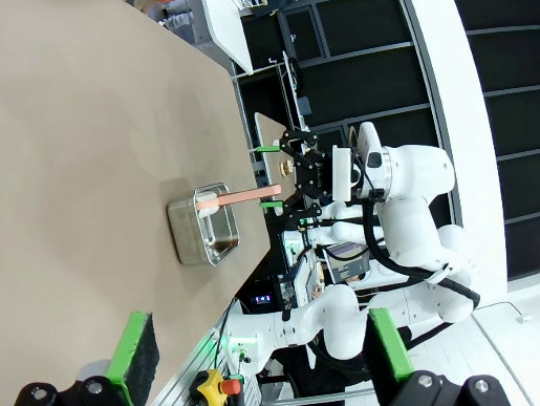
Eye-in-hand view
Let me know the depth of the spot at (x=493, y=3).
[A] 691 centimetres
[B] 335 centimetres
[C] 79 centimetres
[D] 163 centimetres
[B] 335 centimetres

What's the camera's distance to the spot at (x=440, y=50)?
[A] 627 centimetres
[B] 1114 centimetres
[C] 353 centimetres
[C] 353 centimetres

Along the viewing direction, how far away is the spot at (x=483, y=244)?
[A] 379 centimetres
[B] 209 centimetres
[A] 379 centimetres

